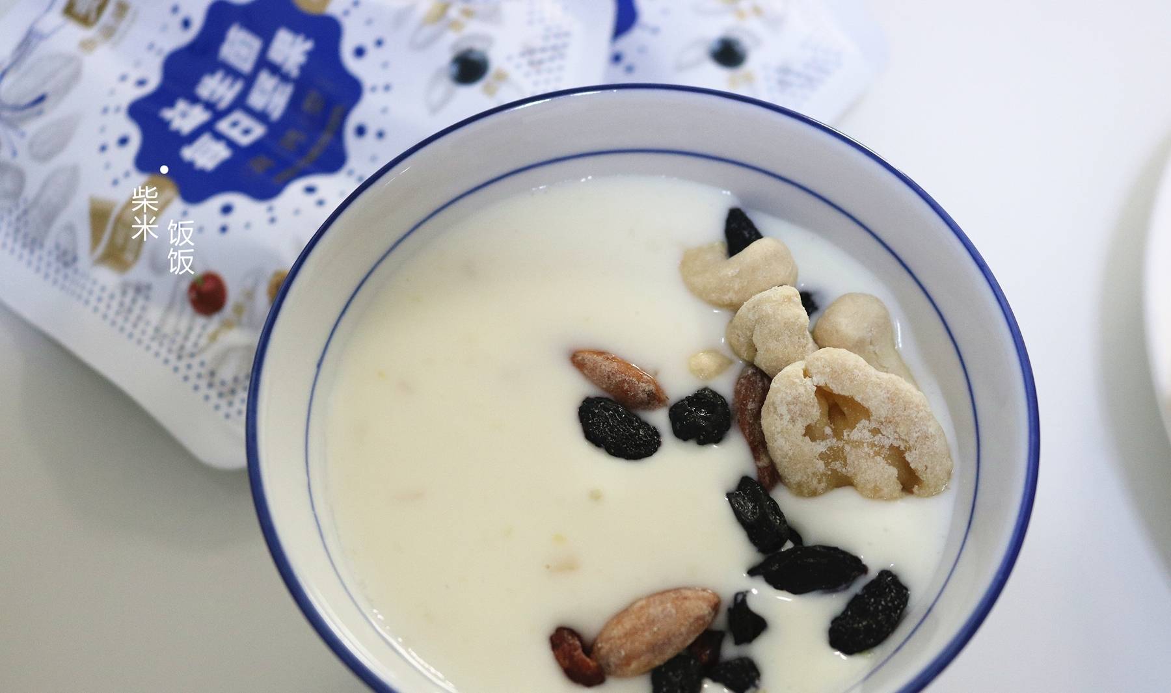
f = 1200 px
Edge to edge, the almond at (x=654, y=630) spans 0.4 inches.
The estimated distance from the pale dried fruit piece at (x=853, y=430) to the dried black fruit at (x=809, y=569) is 0.9 inches.
The span of the almond at (x=654, y=630) along its longest direction is 0.9 inches.
The estimate for the length of the dried black fruit at (x=809, y=569) is 0.7 inches.
The actual length of the pale dried fruit piece at (x=853, y=430) is close to 1.3 inches.
A gripper closing on the pale dried fruit piece at (x=853, y=430) needs an opening of about 0.9 inches.
The almond at (x=654, y=630) lies at roughly 7.5 inches from the camera.
The width across the dried black fruit at (x=809, y=569) works out to 0.3 inches.
